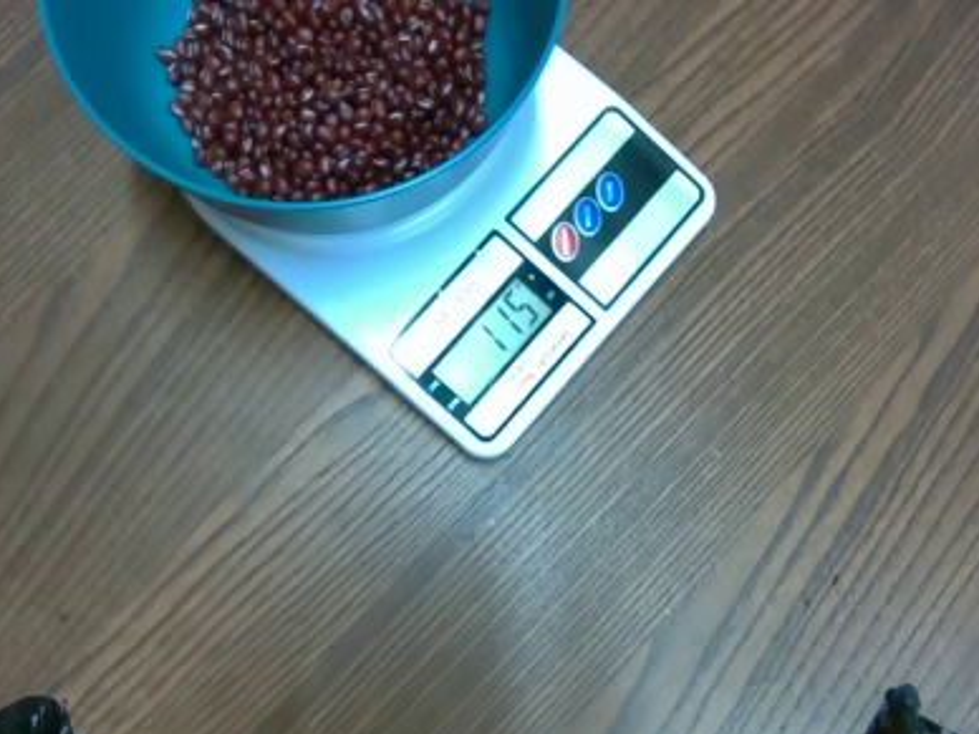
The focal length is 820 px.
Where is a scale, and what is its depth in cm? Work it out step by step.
Location: (478, 293)
Endpoints: (339, 337), (580, 65)
Size in the image = √((580 − 339)² + (337 − 65)²) = 363 px
True size ≈ 15.1 cm
Distance from the camera = focal length × true size / size in the image = 820 × 15.1 / 363 = 34.1 cm
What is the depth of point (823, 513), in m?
0.342
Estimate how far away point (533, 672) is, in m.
0.330
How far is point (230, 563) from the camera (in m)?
0.331
